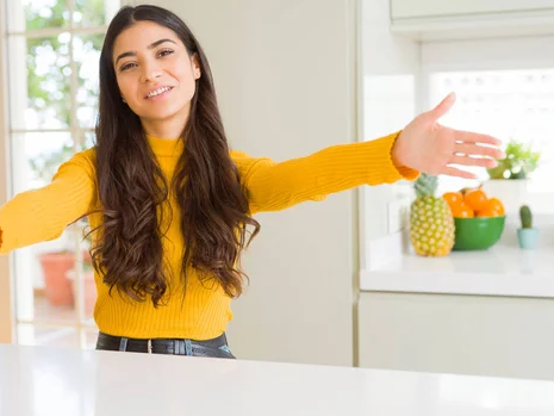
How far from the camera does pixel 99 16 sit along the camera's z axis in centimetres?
620

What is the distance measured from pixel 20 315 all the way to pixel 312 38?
1.40 meters

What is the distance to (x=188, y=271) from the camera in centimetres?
143

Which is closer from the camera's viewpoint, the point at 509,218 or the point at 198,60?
the point at 198,60

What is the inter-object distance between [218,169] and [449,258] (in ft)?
3.70

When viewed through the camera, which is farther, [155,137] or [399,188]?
[399,188]

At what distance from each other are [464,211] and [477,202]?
0.22ft

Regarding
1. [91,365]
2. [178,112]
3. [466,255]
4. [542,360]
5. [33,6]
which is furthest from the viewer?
[33,6]

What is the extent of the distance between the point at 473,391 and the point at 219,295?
0.64 meters

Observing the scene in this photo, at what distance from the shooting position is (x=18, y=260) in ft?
8.90

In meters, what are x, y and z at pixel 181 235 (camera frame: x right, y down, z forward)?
(-0.17, 0.05, 1.44)

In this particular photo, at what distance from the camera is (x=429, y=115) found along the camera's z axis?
1.16m

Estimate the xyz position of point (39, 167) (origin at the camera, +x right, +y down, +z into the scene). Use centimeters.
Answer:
(-207, -35, 691)

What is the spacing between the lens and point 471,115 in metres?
2.80

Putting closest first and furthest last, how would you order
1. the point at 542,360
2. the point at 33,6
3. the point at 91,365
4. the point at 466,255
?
1. the point at 91,365
2. the point at 542,360
3. the point at 466,255
4. the point at 33,6

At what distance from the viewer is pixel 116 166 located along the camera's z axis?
57.1 inches

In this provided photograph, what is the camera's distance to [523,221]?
263 centimetres

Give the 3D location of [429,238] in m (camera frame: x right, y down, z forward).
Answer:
(0.45, 0.09, 2.40)

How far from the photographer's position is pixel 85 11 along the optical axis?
621cm

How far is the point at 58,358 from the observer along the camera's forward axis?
110 cm

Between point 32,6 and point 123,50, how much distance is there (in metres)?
4.83

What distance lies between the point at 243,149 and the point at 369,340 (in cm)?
62

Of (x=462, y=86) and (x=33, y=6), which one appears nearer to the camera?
(x=462, y=86)
